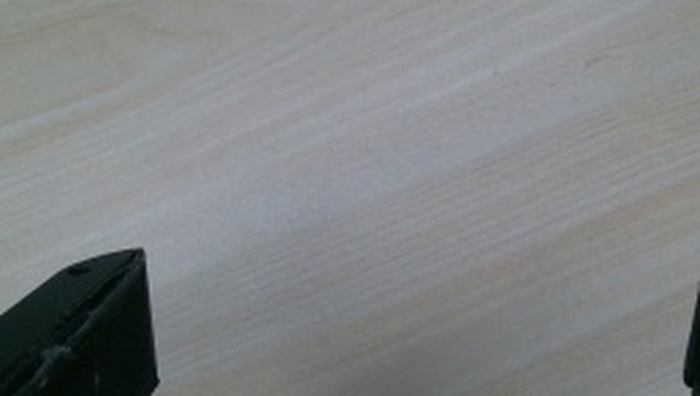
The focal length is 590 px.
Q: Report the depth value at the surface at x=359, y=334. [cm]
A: Looks like 16.0 cm.
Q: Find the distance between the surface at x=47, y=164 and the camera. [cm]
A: I'd estimate 18.1 cm.
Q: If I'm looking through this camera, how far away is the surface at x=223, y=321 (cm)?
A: It's about 16.2 cm away.
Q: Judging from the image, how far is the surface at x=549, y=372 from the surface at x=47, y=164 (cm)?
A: It's about 15.8 cm.
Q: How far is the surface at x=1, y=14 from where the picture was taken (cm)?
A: It's 20.1 cm away.
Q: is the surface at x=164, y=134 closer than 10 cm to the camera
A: no
